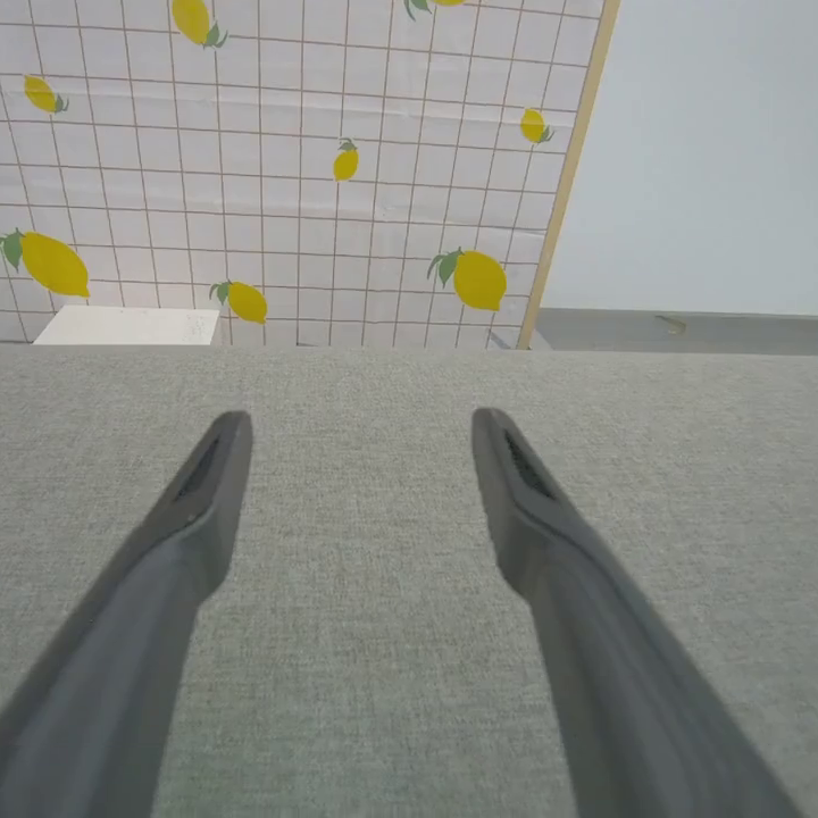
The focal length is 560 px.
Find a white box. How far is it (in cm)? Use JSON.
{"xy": [132, 327], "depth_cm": 76.8}
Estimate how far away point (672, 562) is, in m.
0.184
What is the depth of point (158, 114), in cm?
67.1
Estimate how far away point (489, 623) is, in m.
0.161
